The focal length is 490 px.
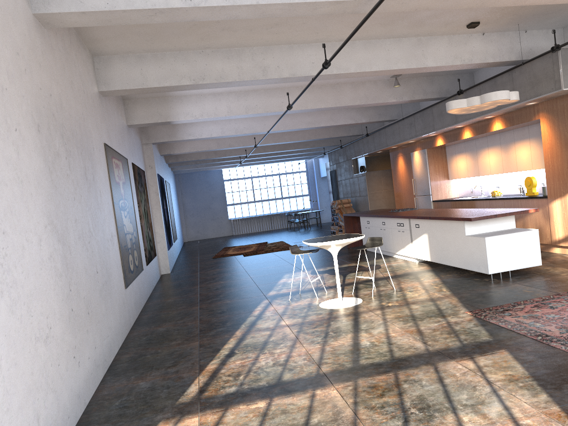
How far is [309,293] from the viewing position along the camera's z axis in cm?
808

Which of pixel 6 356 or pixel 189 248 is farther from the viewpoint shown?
pixel 189 248

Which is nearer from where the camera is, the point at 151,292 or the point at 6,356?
the point at 6,356

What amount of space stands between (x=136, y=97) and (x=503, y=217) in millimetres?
7274

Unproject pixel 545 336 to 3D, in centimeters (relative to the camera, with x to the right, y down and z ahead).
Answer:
(226, 106, 461)

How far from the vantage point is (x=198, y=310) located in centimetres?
782

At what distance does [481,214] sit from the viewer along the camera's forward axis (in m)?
7.60

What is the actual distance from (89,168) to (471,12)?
226 inches

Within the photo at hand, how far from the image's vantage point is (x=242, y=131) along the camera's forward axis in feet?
43.7

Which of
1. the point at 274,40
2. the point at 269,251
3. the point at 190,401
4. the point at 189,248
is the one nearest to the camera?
the point at 190,401

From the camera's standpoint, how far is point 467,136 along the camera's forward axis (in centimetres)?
1116

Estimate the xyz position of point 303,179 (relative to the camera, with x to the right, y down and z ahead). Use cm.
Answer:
(-10, -245, 2719)

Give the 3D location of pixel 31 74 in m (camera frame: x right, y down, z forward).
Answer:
(-2.25, -1.23, 4.04)

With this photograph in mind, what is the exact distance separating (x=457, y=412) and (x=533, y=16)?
6.89 metres

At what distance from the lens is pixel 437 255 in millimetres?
8745

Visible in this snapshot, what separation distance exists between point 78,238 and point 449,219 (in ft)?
18.1

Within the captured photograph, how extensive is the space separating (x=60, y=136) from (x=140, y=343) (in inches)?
111

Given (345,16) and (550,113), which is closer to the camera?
(345,16)

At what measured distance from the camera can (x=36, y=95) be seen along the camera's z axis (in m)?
4.10

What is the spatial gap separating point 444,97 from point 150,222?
758cm

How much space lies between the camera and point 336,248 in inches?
271

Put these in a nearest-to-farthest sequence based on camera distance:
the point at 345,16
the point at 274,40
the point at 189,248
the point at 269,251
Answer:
the point at 345,16 → the point at 274,40 → the point at 269,251 → the point at 189,248

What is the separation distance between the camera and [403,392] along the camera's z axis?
12.4 ft
